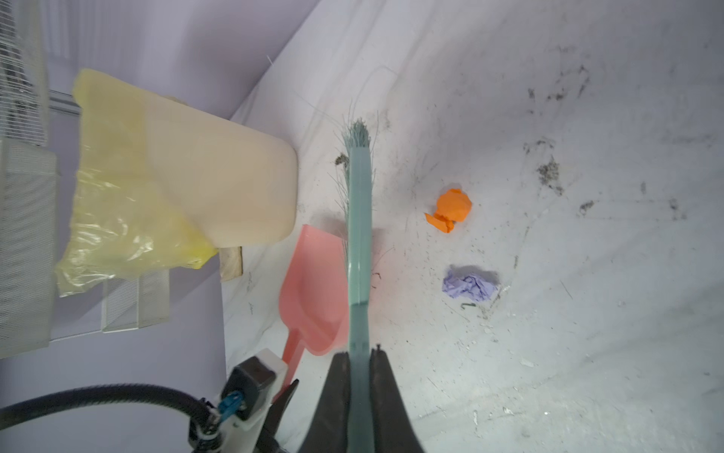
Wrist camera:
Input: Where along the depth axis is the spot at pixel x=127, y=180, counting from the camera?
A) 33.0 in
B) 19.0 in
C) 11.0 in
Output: C
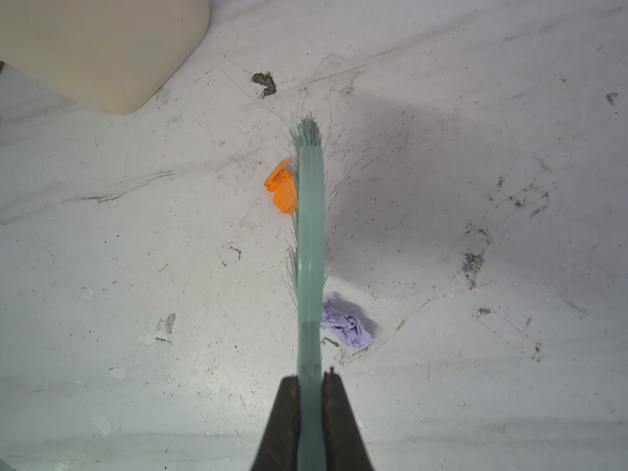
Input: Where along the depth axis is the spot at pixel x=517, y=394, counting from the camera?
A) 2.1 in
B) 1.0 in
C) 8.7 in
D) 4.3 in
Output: C
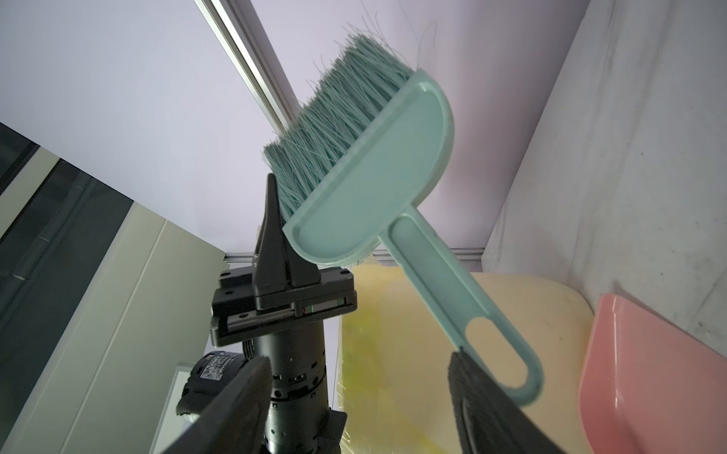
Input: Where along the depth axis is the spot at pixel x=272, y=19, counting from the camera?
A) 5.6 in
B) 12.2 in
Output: B
